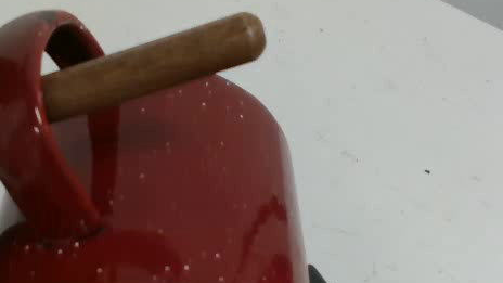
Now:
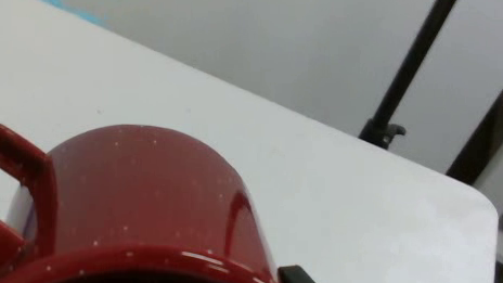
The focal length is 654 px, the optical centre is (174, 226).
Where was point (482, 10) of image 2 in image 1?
out of view
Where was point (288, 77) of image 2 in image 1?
[485, 21]
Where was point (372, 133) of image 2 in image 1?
out of view
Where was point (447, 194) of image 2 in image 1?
out of view
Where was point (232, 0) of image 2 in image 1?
out of view
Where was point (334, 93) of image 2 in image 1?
out of view
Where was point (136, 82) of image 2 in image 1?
out of view
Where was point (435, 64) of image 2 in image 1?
out of view
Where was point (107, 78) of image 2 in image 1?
out of view
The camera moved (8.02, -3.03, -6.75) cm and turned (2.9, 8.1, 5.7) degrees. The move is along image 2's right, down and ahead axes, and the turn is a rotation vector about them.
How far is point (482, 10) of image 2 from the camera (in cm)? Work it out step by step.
Same point in image 1: out of view, so can't triangulate
Depth by eye: about 85.9 cm
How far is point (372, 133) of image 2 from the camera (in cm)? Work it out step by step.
Same point in image 1: out of view, so can't triangulate
Depth by eye: about 74.7 cm
